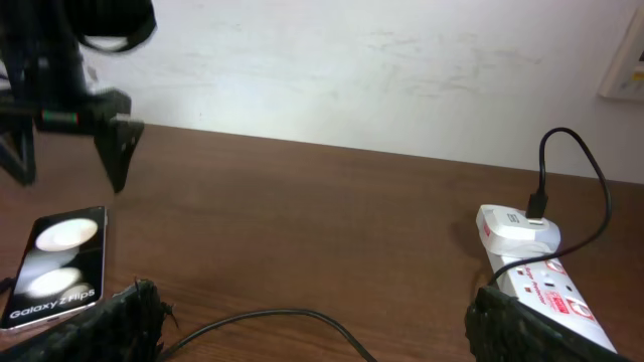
The gap between the jaw tips and the phone is about fourteen inches.
